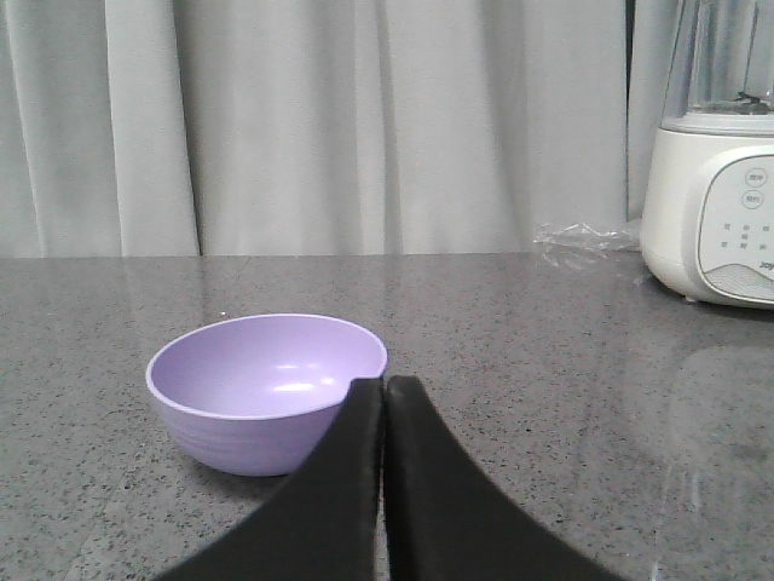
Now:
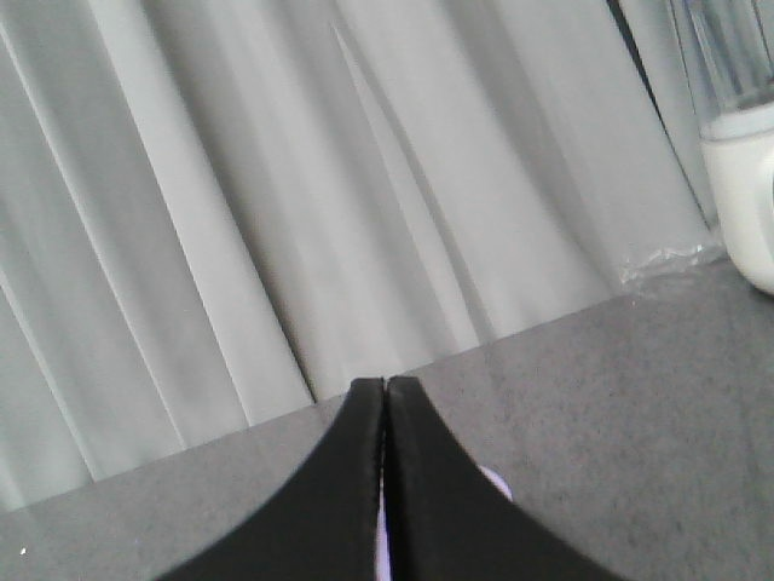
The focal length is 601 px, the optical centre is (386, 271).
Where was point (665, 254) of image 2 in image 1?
[581, 229]
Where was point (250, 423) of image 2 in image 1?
[125, 253]
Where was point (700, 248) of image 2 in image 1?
[614, 233]
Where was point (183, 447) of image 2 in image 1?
[42, 253]
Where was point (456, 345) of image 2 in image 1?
[362, 247]
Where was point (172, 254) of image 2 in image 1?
[95, 44]
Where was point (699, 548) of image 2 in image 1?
[541, 450]
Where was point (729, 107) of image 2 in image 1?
[697, 107]
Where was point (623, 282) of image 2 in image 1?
[534, 242]
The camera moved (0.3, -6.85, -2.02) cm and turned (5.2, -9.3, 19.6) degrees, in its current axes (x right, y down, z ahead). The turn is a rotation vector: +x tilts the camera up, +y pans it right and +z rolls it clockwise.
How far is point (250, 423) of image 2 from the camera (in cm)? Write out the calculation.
Match in image 1: (125, 253)
Lens distortion: small
Corrected for the turn = (125, 253) rotated by (-5.2, 9.3, -19.6) degrees = (249, 375)
Disparity in y = 375 - 423 = -48 px
Pixels from centre = 375 - 271 = 104 px
Depth = (focal length * move down - pixels from centre * move ahead) / disparity = (601 * (-6.85) - 104 * (-2.02)) / (-48) = (-4116.85 - (-210.08)) / (-48) = -3906.77 / (-48) = 81.4 cm
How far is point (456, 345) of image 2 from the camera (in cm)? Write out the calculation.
Match in image 1: (362, 247)
Lens distortion: small
Corrected for the turn = (362, 247) rotated by (-5.2, 9.3, -19.6) degrees = (461, 294)
Disparity in y = 294 - 345 = -51 px
Pixels from centre = 294 - 271 = 23 px
Depth = (focal length * move down - pixels from centre * move ahead) / disparity = (601 * (-6.85) - 23 * (-2.02)) / (-51) = (-4116.85 - (-46.46)) / (-51) = -4070.39 / (-51) = 79.8 cm
